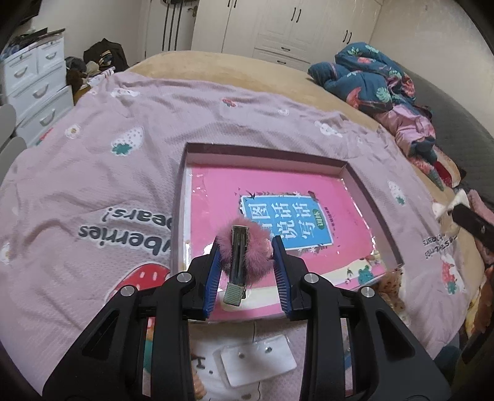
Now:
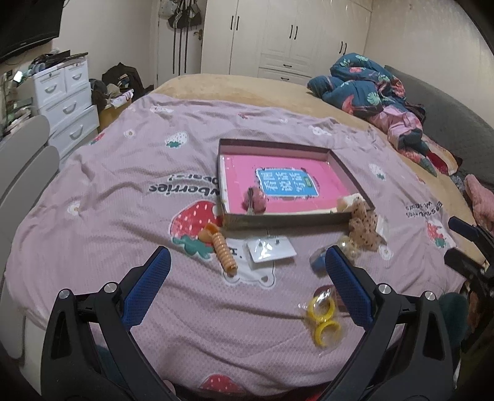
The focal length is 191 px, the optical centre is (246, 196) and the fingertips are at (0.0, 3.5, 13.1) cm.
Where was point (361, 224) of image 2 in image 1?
[388, 300]
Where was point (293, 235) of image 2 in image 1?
[296, 328]
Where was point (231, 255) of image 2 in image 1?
[196, 372]
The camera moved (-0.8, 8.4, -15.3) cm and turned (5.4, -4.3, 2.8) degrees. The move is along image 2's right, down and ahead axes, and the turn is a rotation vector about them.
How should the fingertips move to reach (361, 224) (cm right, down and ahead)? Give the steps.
Same point in image 1: (388, 300)
Lens distortion: too large to triangulate
Depth ≈ 26.7 cm
Right of the camera ≈ 18.7 cm
Down from the camera ≈ 4.5 cm
Offset = (right, down, depth) - fingertips = (18.7, 4.5, 26.7) - (0.0, 3.5, 13.1) = (18.7, 1.0, 13.6) cm
Would the fingertips close on that exact spot? no
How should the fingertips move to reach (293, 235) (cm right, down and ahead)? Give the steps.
Same point in image 1: (296, 328)
Lens distortion: too large to triangulate
Depth ≈ 29.6 cm
Right of the camera ≈ 7.6 cm
Down from the camera ≈ 6.2 cm
Offset = (right, down, depth) - fingertips = (7.6, 6.2, 29.6) - (0.0, 3.5, 13.1) = (7.6, 2.7, 16.5) cm
Would the fingertips close on that exact spot? no
